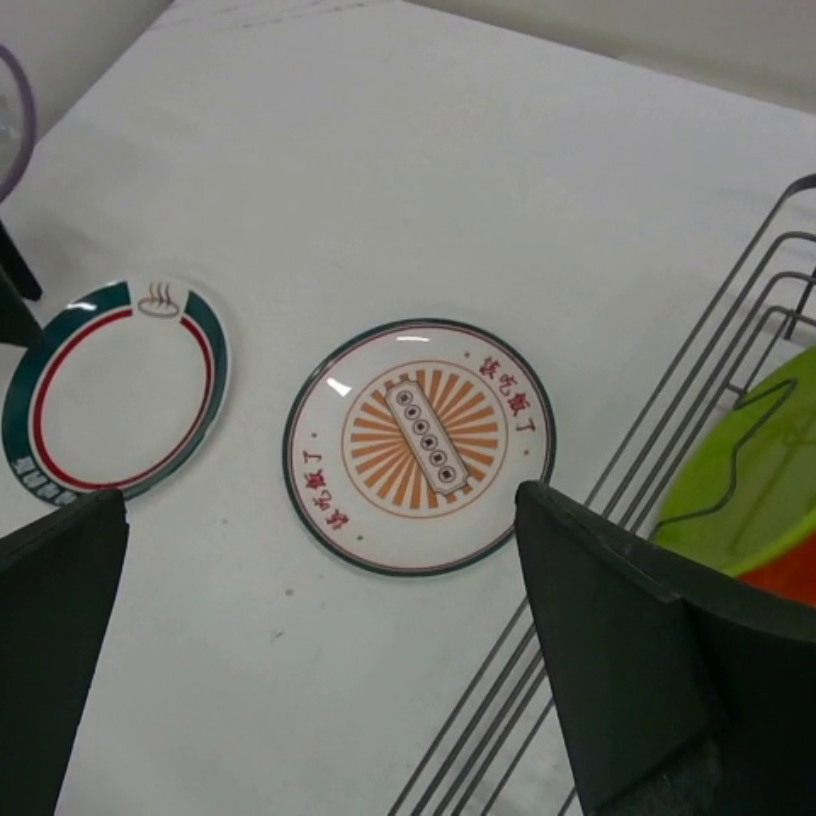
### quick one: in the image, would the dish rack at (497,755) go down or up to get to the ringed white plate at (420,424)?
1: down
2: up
2: up

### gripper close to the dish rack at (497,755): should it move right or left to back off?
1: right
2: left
2: left

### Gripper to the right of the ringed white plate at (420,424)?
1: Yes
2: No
2: No

